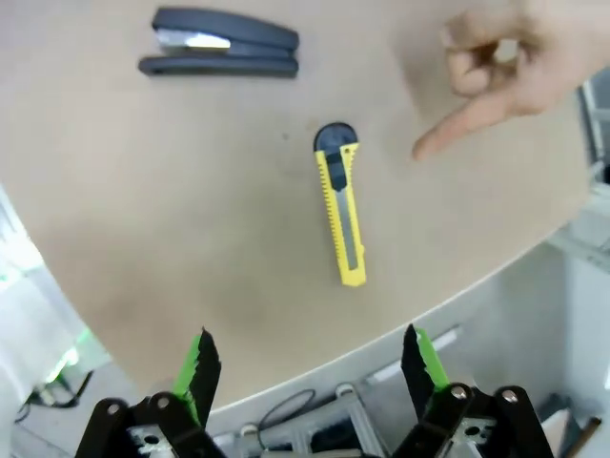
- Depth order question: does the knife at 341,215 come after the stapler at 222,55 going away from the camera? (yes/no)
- Yes
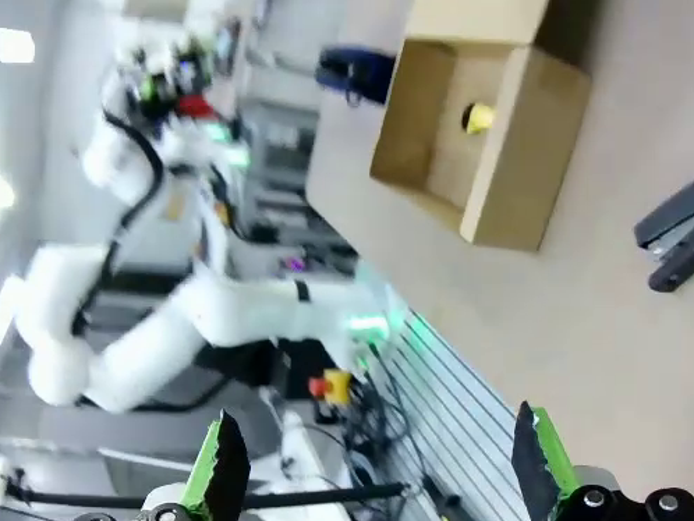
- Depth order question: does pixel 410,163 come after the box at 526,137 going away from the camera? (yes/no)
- Yes
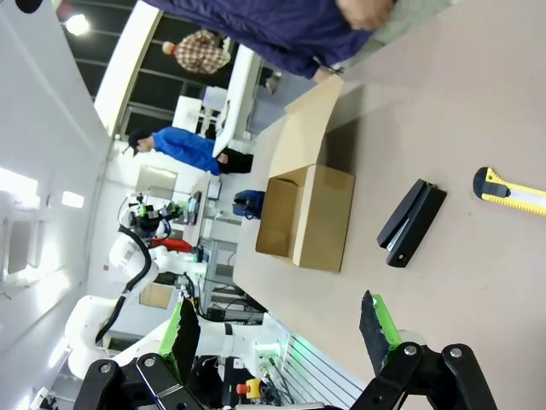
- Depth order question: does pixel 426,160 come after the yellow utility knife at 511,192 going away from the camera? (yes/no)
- Yes
